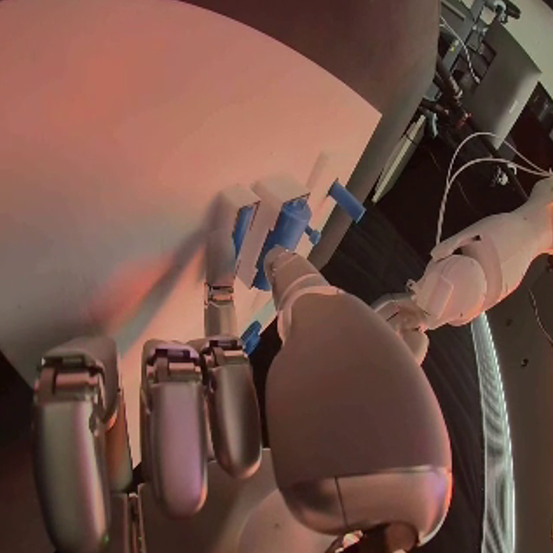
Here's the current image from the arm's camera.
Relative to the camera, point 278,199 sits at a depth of 134 mm.
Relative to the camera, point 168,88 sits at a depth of 63 mm.
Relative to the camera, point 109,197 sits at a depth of 65 mm.
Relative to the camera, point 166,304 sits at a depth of 128 mm.
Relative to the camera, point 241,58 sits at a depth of 78 mm.
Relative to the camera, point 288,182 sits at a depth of 155 mm.
